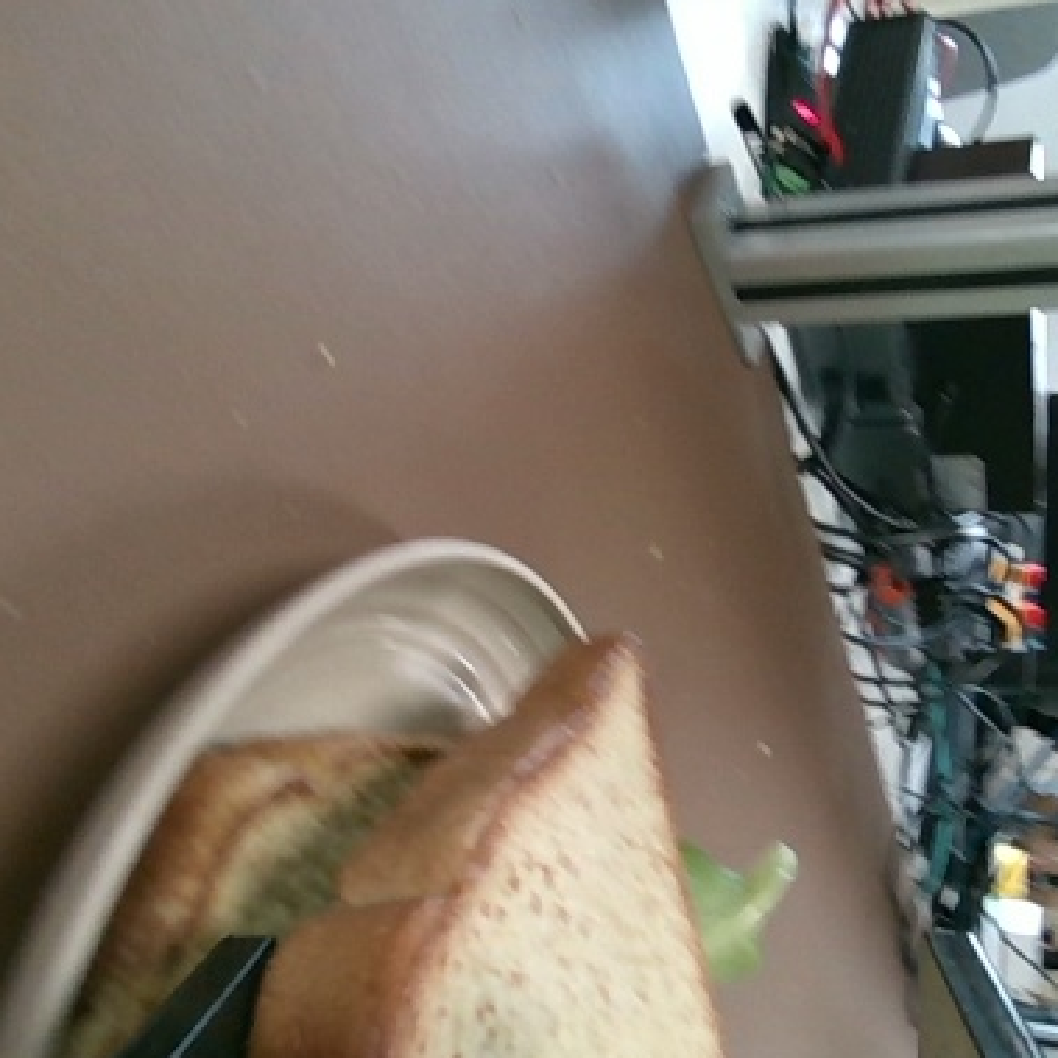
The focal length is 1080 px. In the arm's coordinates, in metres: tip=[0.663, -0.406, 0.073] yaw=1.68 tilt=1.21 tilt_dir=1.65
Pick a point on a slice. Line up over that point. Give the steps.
Slice: pixel (492, 1031)
Spot straight below the gripper: (510, 939)
Error right in the image: about -0.010 m
Error up in the image: about -0.009 m
Image right, in the arm's axes = (cos(yaw), sin(yaw)) = (cos(1.68), sin(1.68)) = (-0.109, 0.994)
Image up, in the arm's axes = (-sin(yaw), cos(yaw)) = (-0.994, -0.109)
Move = error right * image right + error up * image up = -0.010 * (-0.109, 0.994) + (-0.009) * (-0.994, -0.109) = (0.010, -0.009) m
New position = tip + move = (0.663, -0.406) + (0.010, -0.009) = (0.673, -0.415) m
Length of the move = sqrt(0.010^2 + (-0.009)^2) = 0.013 m
Lined up already (within 0.02 m)? 0.013 < 0.02, so yes
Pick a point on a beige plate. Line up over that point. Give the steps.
Beige plate: pixel (425, 635)
Spot straight below the gripper: (510, 939)
Error right in the image: about 0.060 m, after correcting for the viewing angle (in raw pixels, the point is left of the landing spot)
Error up in the image: about 0.035 m
Image right, in the arm's axes = (cos(yaw), sin(yaw)) = (cos(1.68), sin(1.68)) = (-0.109, 0.994)
Image up, in the arm's axes = (-sin(yaw), cos(yaw)) = (-0.994, -0.109)
Move = error right * image right + error up * image up = 0.060 * (-0.109, 0.994) + 0.035 * (-0.994, -0.109) = (-0.041, 0.056) m
New position = tip + move = (0.663, -0.406) + (-0.041, 0.056) = (0.622, -0.350) m
Length of the move = sqrt((-0.041)^2 + 0.056^2) = 0.069 m
Lined up already (within 0.02 m)? 0.069 >= 0.02, so no
